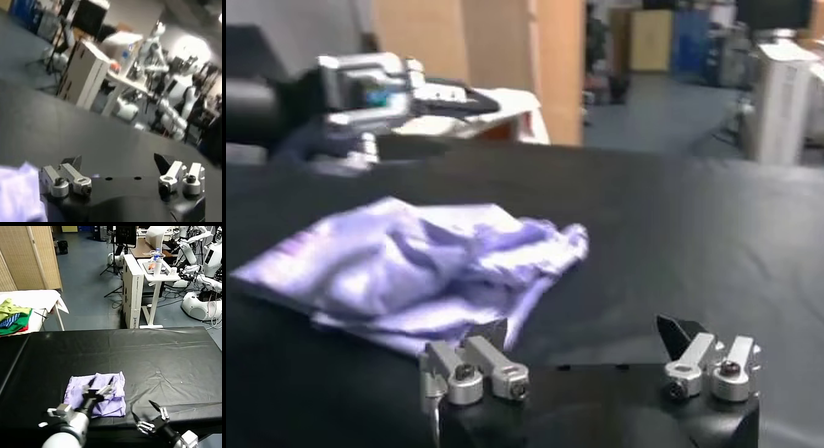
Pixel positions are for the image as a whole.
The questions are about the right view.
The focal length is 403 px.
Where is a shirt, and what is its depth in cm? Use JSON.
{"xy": [409, 270], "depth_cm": 30.7}
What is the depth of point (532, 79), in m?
2.32
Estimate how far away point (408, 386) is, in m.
0.28
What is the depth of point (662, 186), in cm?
57.9
